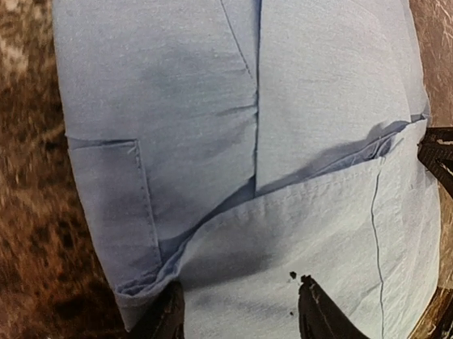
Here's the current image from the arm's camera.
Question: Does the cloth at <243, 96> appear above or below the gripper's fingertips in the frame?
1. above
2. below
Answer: 1. above

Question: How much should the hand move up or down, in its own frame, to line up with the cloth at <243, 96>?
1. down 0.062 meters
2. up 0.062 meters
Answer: 2. up 0.062 meters

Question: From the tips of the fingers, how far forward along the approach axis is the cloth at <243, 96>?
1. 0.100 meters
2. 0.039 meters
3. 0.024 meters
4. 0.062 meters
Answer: 2. 0.039 meters

